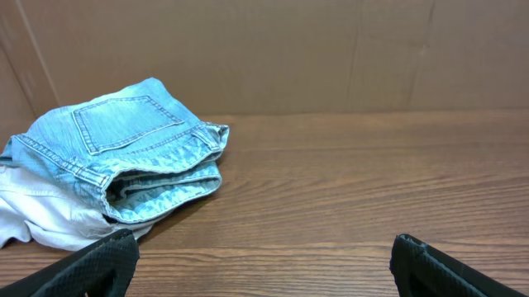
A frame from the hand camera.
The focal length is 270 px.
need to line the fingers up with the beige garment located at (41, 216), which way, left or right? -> Left
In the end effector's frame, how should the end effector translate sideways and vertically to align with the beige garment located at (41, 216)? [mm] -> Left: 251 millimeters and down: 127 millimeters
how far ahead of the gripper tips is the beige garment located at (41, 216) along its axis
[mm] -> ~163 millimeters
